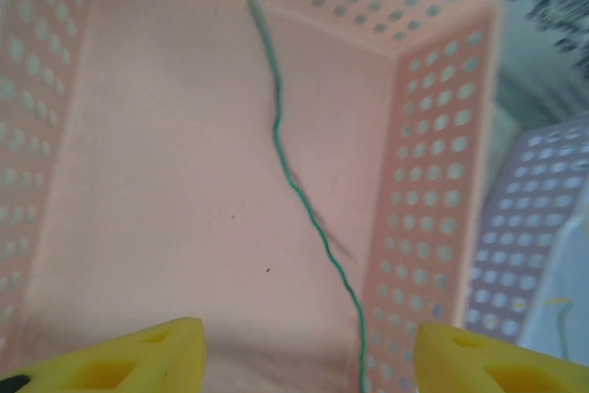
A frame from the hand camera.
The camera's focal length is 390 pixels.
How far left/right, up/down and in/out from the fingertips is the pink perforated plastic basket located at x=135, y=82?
left by 9.5 centimetres, then up by 3.7 centimetres, then forward by 14.6 centimetres
